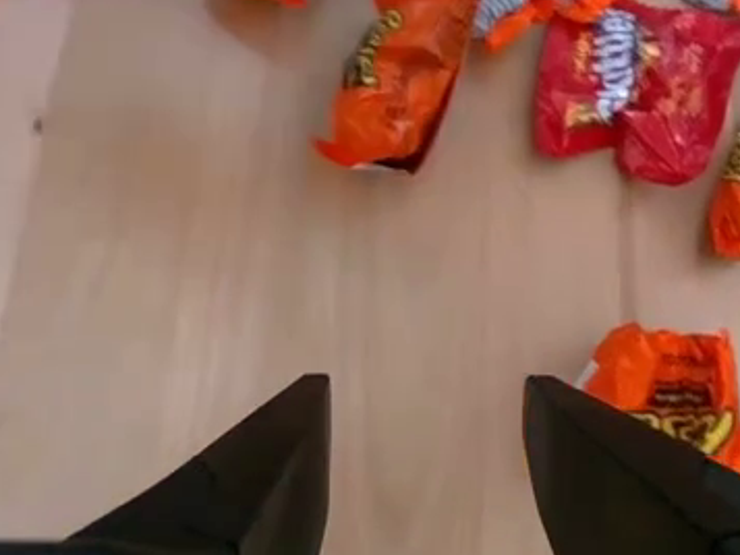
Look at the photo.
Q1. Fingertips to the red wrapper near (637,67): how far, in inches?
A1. 6.6 in

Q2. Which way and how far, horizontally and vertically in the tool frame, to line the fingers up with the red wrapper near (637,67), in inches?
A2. right by 3.0 in; up by 1.9 in

